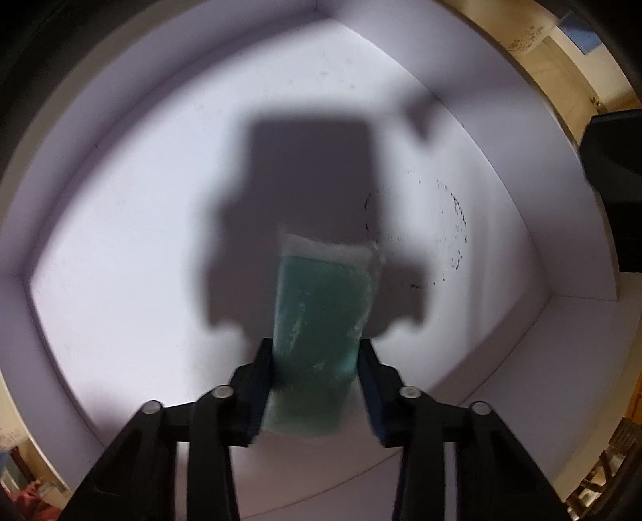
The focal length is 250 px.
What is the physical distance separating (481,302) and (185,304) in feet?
0.64

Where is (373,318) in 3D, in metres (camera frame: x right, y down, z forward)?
(0.033, 0.025, 0.140)

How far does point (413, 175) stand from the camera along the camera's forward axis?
139 millimetres

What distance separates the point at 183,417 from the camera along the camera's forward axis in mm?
60

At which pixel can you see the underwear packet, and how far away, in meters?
(321,321), 0.104 meters

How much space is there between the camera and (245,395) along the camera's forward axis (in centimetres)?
7.4

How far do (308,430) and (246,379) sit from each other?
0.173ft

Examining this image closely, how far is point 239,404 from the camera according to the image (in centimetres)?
7.0

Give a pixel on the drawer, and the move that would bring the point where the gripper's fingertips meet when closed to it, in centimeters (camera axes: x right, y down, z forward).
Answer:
[120,241], offset (-14.0, -5.9, 0.2)

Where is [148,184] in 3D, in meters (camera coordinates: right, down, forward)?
(-0.118, -0.064, 0.132)

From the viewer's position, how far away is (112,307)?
0.435 feet

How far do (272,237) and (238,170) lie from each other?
4.8 centimetres

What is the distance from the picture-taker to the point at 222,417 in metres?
0.06

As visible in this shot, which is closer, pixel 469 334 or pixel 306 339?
pixel 306 339

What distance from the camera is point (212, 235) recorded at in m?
0.14

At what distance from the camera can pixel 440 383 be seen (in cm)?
14.2

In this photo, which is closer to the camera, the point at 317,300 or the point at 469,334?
the point at 317,300

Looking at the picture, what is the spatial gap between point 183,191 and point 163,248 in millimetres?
39
